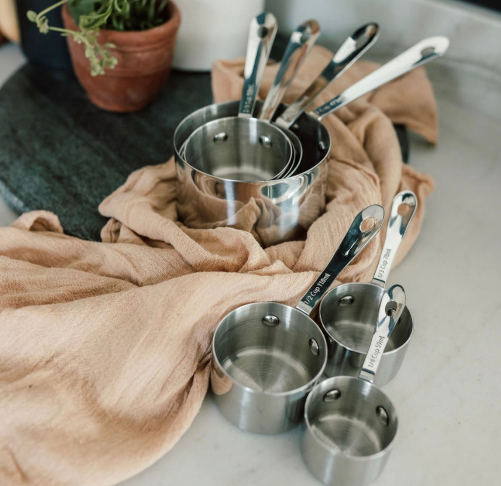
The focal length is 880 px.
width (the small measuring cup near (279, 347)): 6.2 centimeters.
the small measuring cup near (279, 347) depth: 50.0 centimeters.
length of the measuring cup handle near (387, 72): 9.7 centimeters.
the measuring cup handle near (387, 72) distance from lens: 55.5 centimeters.
